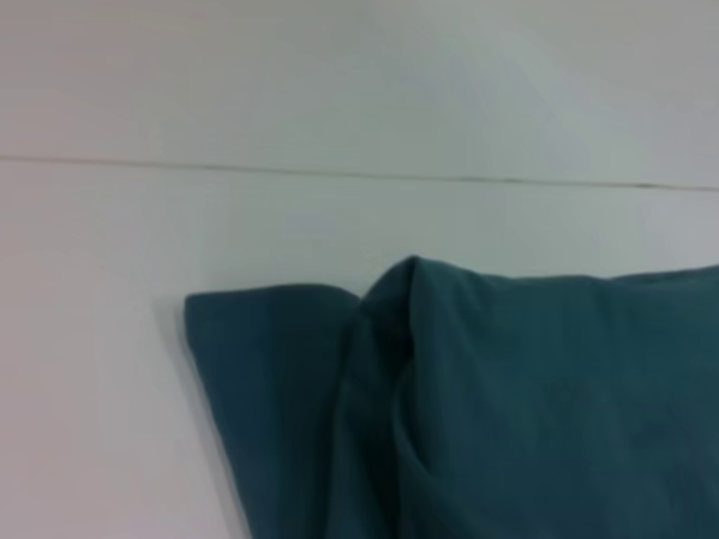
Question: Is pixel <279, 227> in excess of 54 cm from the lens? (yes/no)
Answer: No.

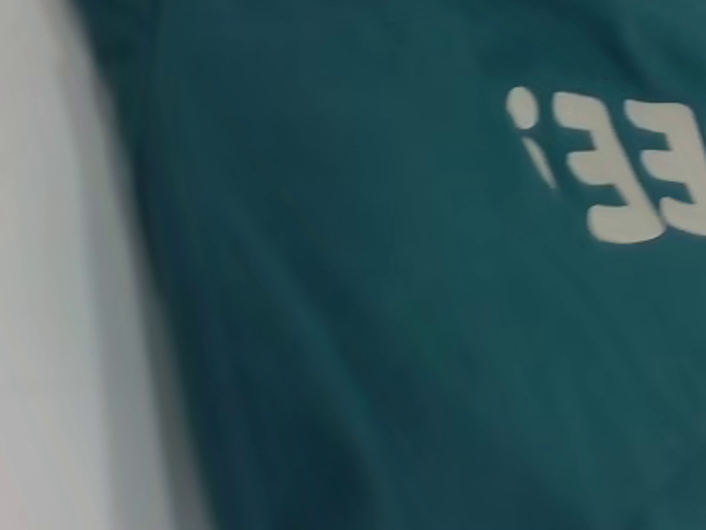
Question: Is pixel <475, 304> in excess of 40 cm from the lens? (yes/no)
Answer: No.

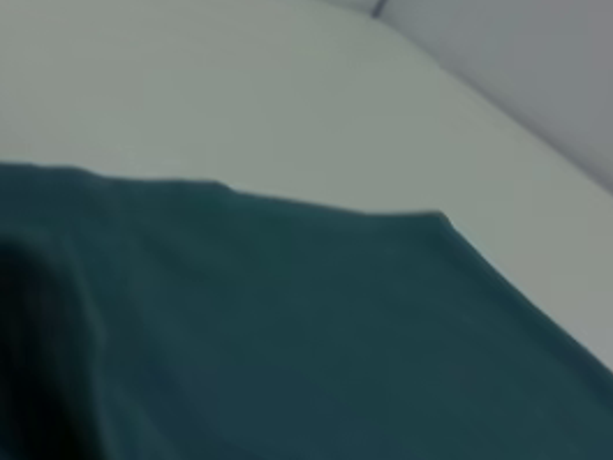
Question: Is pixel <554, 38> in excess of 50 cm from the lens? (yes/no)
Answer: Yes.

